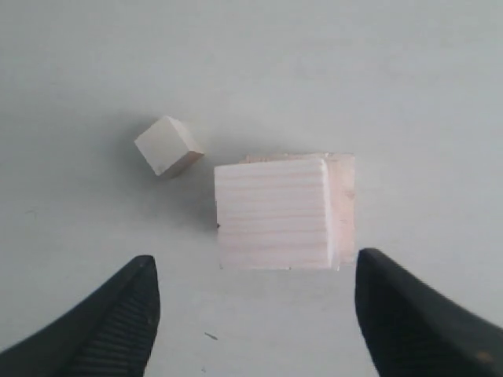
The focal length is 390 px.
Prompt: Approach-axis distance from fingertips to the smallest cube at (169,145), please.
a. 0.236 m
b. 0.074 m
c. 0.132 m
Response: a

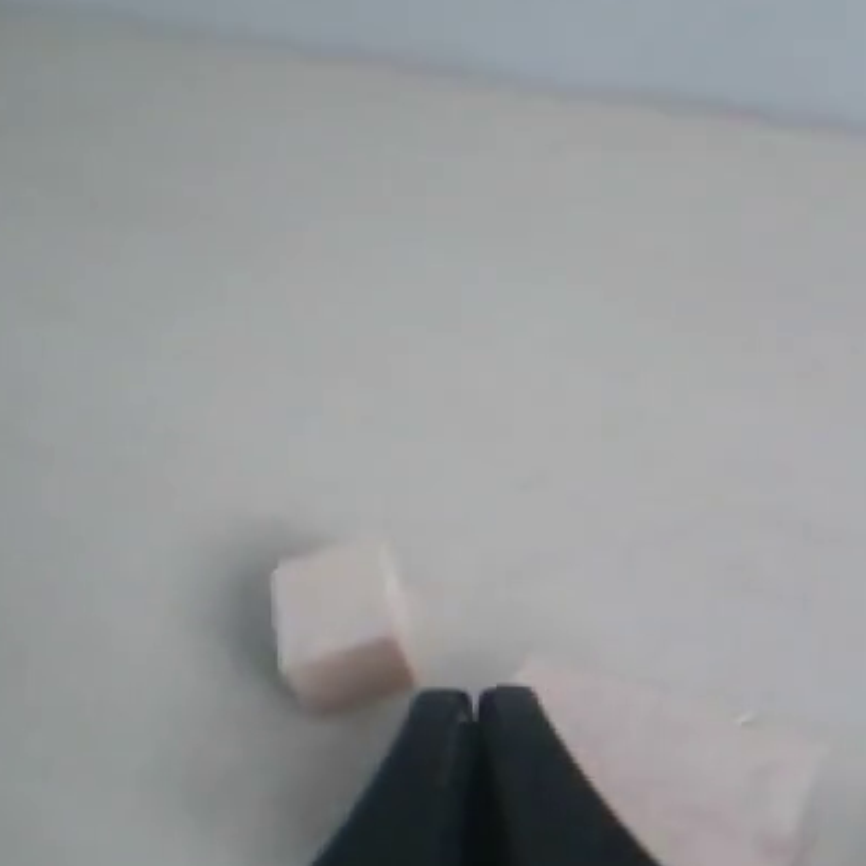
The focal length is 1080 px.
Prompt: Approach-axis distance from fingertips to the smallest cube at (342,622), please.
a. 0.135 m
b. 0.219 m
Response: b

